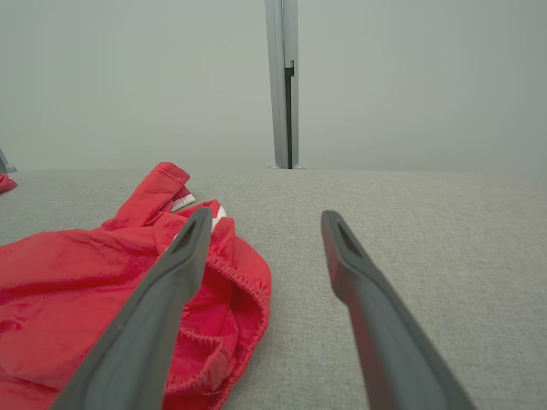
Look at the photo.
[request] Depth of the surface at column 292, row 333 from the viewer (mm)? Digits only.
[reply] 199
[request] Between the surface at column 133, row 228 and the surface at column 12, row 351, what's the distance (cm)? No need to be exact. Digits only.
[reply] 12
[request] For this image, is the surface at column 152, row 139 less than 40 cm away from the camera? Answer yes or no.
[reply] no
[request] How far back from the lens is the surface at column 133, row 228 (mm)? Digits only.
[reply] 251
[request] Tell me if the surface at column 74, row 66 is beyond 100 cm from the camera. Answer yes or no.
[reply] no
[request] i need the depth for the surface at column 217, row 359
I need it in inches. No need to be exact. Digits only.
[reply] 6
